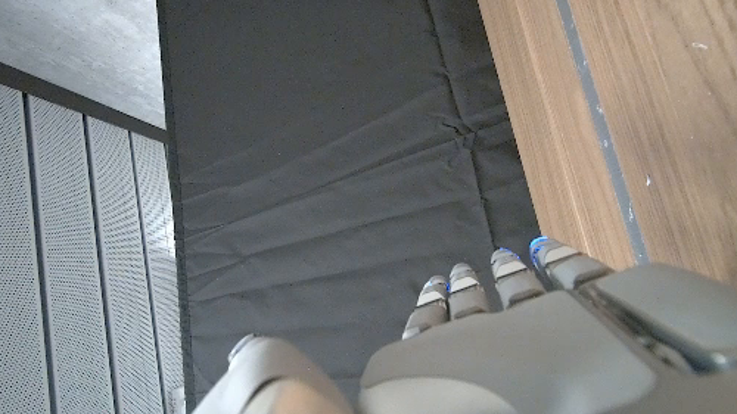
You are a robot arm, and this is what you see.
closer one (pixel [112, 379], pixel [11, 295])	pixel [11, 295]
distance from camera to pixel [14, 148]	1.19 meters
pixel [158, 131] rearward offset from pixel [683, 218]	1.61 meters
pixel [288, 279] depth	0.74 meters
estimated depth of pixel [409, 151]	0.66 meters
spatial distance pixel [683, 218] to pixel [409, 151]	0.51 meters
